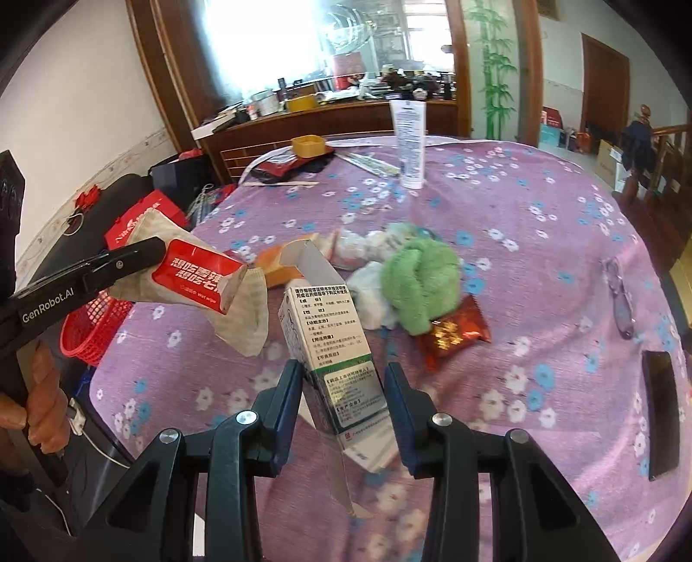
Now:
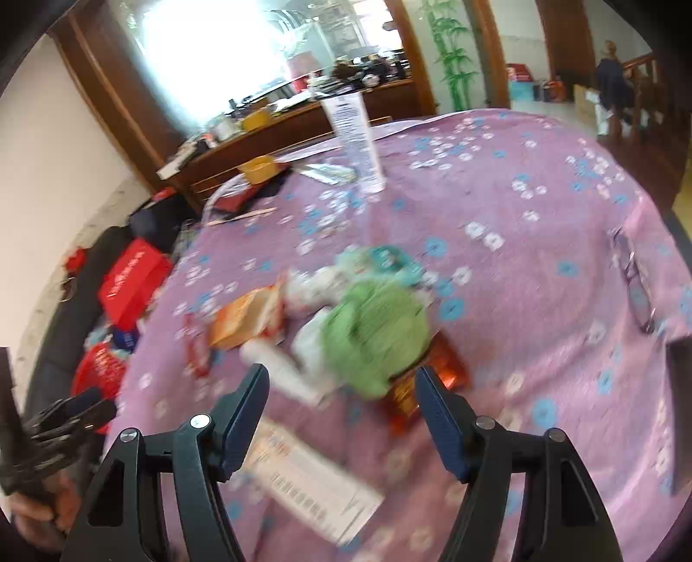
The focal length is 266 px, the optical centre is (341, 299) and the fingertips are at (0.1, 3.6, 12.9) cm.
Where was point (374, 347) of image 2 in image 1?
[432, 284]
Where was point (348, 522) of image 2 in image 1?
[380, 451]
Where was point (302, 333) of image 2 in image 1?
[356, 275]
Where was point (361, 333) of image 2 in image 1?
[422, 273]
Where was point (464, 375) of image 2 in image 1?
[484, 332]
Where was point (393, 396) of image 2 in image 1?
[433, 335]
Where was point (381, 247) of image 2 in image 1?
[423, 228]
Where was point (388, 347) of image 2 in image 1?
[440, 290]
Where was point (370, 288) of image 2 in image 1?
[430, 242]
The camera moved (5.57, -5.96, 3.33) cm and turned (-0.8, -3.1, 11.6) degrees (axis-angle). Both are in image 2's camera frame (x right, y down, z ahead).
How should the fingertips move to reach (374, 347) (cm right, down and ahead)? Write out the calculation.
Same point in image 1: (432, 284)
Lens distortion: small
With the camera's turn undone = (432, 284) rotated by (0.8, 3.1, -11.6) degrees = (443, 260)
Disparity in y = 260 − 347 = -87 px
Pixels from centre = 260 − 299 = -39 px
Depth = (focal length × move down − pixels from centre × move ahead) ÷ disparity = (266 × (-5.96) − (-39) × 3.33) ÷ (-87) = (-1585.36 − (-129.87)) ÷ (-87) = -1455.49 ÷ (-87) = 16.7 cm
Right of the camera = (x − centre x) × depth ÷ focal length = (374 − 341) × 16.7 ÷ 266 = 2.1 cm
Down from the camera = (y − centre y) × depth ÷ focal length = (347 − 299) × 16.7 ÷ 266 = 3.0 cm
From the fingertips = (right, down, depth) − fingertips = (2.1, 3.0, 16.7) − (0.1, 3.6, 12.9) = (2.0, -0.6, 3.8) cm
Between the fingers? no
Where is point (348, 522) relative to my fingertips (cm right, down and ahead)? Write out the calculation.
Same point in image 1: (380, 451)
Lens distortion: too large to triangulate
Depth ≈ 13.8 cm
Right of the camera ≈ 0.5 cm
Down from the camera ≈ 15.8 cm
From the fingertips = (right, down, depth) − fingertips = (0.5, 15.8, 13.8) − (0.1, 3.6, 12.9) = (0.4, 12.2, 0.9) cm
Between the fingers? no
